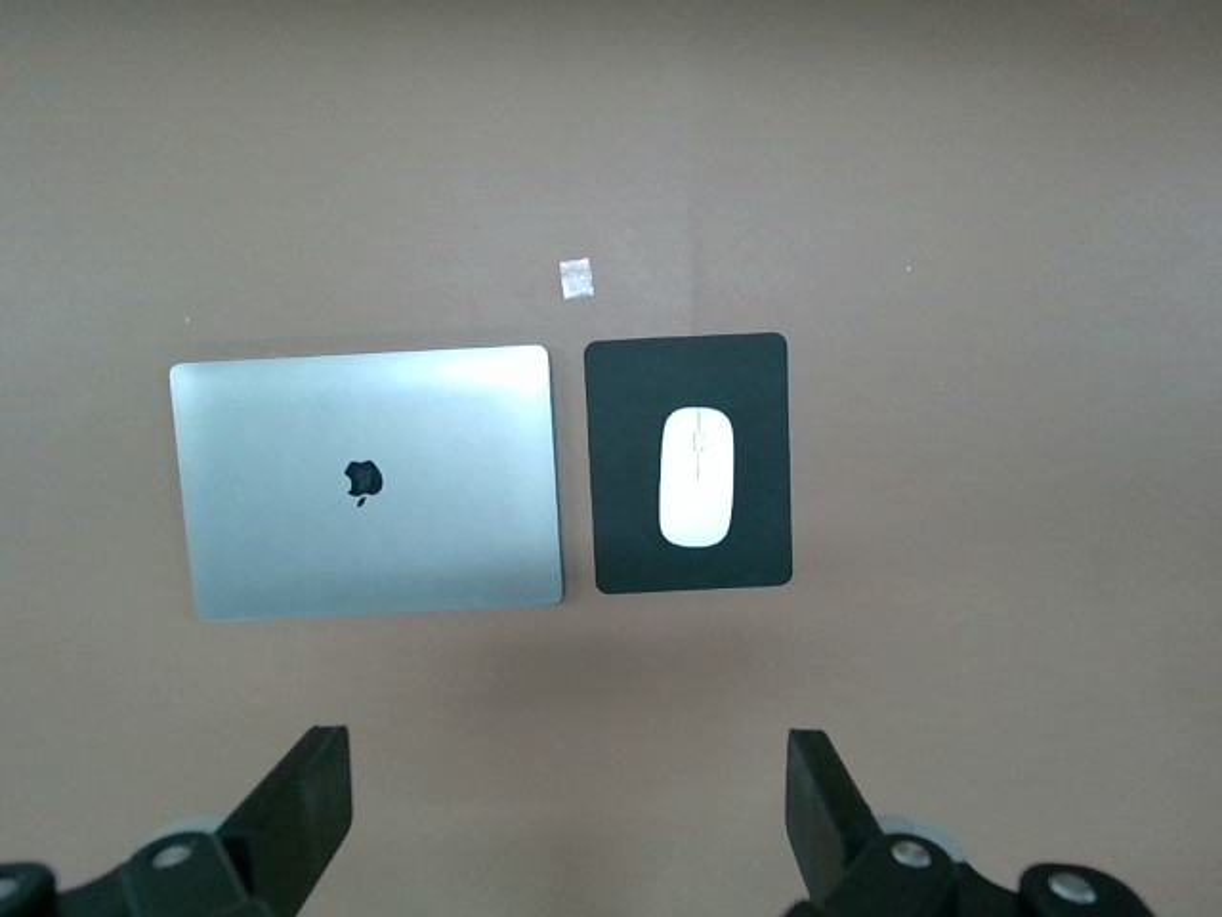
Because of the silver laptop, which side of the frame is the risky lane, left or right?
left

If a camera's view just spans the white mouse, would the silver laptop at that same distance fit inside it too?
no

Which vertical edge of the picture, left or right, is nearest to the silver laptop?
left

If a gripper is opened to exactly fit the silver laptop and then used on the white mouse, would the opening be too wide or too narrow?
too wide

